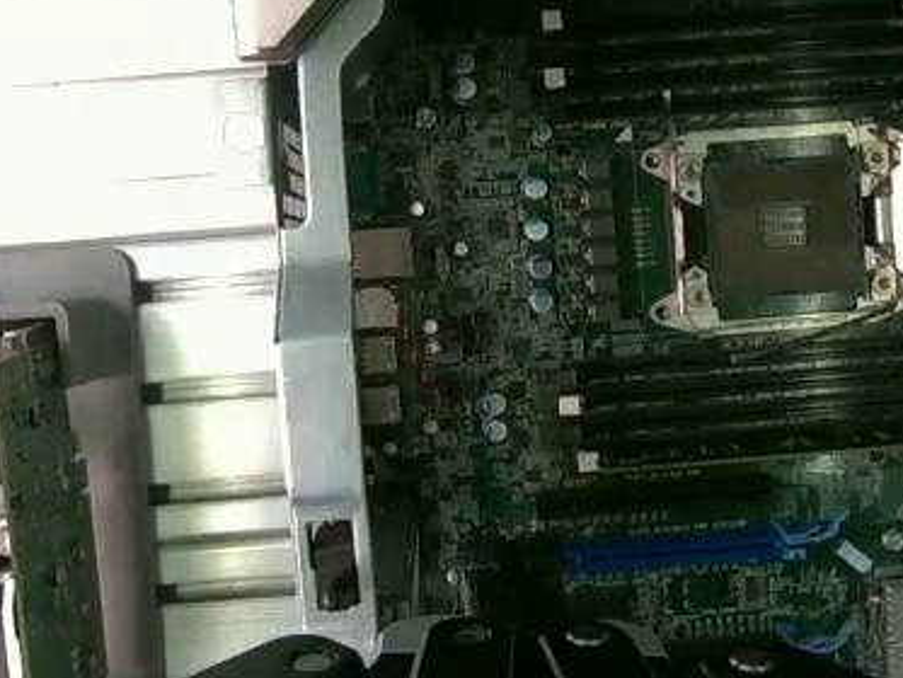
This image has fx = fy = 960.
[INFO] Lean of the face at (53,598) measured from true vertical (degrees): 0
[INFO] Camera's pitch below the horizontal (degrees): 85
